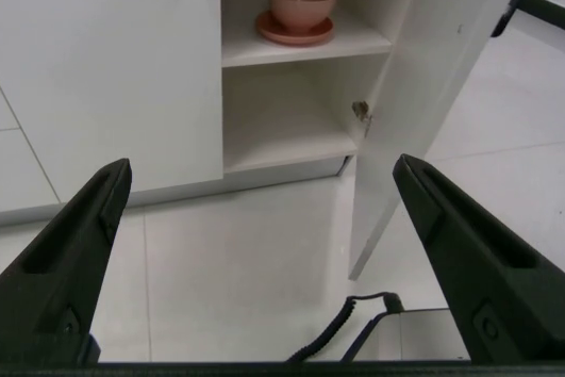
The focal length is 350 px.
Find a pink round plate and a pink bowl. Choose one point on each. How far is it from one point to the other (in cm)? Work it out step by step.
Pink round plate: pixel (268, 26), depth ~ 71.8 cm
Pink bowl: pixel (301, 10), depth ~ 67.7 cm
Difference in the image plane ~ 6.3 cm
Depth difference = 71.8 - 67.7 = 4.1 cm
Total distance = sqrt(difference in the image plane**2 + depth difference**2) = sqrt(6.3**2 + 4.1**2) = 7.5 cm
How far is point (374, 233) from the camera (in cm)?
84.8
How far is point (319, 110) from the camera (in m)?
1.00
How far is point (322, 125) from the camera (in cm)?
96.1
